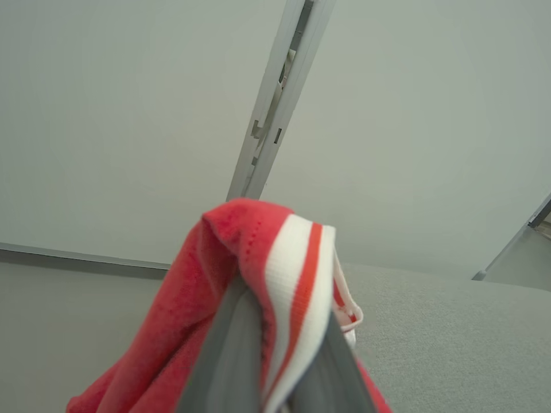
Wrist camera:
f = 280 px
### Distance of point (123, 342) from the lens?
56 cm

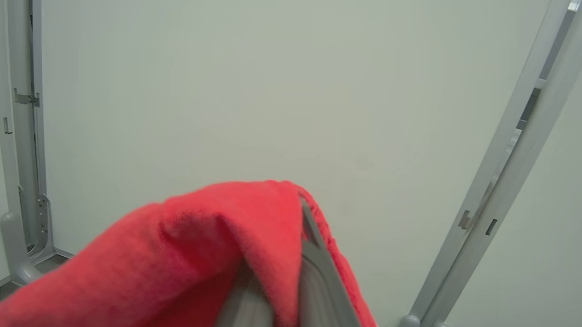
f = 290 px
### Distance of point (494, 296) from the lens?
56 cm

